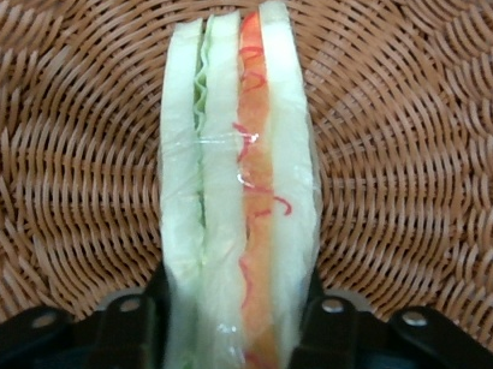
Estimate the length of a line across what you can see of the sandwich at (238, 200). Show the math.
Actual size ≈ 4.9 cm
Opposite edges: (160, 200), (320, 200)
Apparent size = 320 - 160 = 160 px
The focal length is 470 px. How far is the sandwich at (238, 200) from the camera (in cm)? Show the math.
Distance from the camera = focal length * actual size / apparent size = 470 * 4.9 / 160 = 14.4 cm
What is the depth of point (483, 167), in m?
0.215
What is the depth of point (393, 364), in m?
0.103
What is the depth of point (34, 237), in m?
0.230
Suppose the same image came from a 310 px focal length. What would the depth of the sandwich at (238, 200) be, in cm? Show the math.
Distance from the camera = focal length * actual size / apparent size = 310 * 4.9 / 160 = 9.5 cm
